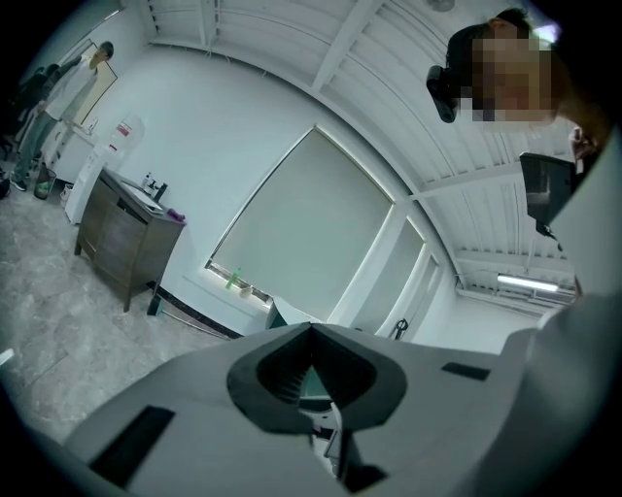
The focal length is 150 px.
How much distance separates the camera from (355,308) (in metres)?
1.75

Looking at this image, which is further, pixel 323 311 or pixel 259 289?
pixel 323 311

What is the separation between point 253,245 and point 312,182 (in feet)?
3.23

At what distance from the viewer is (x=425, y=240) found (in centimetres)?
232.1

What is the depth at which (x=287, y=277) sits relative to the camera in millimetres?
1626

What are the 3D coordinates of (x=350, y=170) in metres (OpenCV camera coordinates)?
(0.544, -1.071, 1.792)

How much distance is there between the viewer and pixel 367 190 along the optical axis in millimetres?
1894

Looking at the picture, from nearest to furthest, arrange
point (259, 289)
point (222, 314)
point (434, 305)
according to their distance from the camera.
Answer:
point (222, 314), point (259, 289), point (434, 305)

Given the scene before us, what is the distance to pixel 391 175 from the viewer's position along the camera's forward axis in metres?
1.82

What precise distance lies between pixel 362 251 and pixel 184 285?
209.6cm

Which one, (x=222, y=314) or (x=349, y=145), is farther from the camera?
(x=349, y=145)

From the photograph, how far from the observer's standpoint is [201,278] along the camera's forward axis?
1.18 metres

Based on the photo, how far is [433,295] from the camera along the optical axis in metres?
2.38

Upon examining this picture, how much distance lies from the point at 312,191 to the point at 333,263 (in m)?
0.91

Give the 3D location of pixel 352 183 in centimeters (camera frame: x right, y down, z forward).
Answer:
(56.4, -87.9, 181.2)

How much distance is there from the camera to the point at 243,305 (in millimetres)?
1314

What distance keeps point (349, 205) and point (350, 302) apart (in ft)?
4.04
